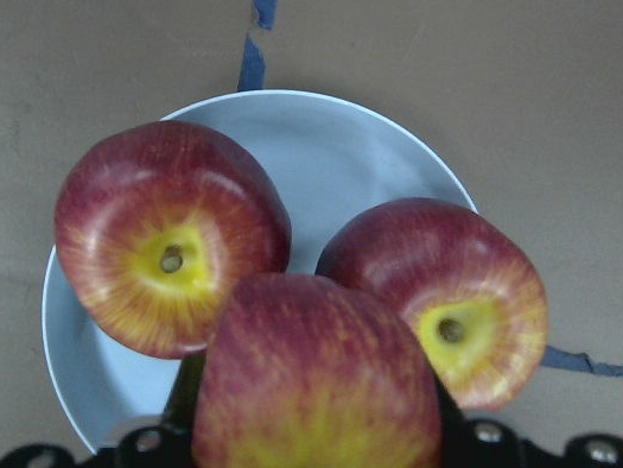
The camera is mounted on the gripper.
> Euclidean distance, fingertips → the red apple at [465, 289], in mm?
58 millimetres
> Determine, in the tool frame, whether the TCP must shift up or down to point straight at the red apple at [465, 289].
up
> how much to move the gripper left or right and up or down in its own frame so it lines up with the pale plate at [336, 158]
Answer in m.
right 0.019 metres / up 0.060 metres
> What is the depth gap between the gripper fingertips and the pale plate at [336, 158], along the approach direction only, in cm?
7.7 centimetres
